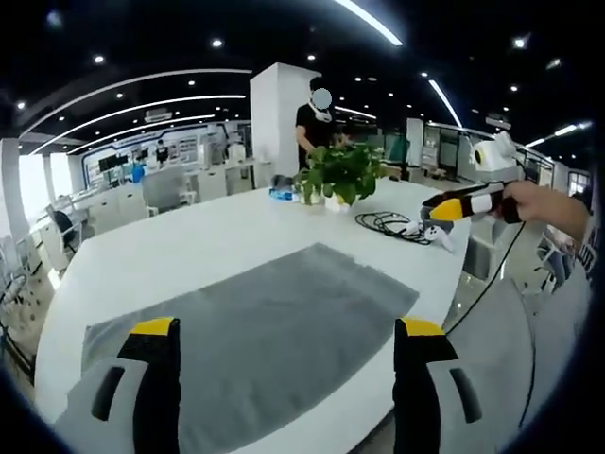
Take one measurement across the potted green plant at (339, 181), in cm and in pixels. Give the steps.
Actual span ≈ 24.4 cm
Opposite edges: (337, 146), (341, 206)
Apparent span = √((341 - 337)² + (206 - 146)²) = 60 px
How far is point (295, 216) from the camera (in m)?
0.82
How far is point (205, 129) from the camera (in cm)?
543.2
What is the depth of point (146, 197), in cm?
182.8
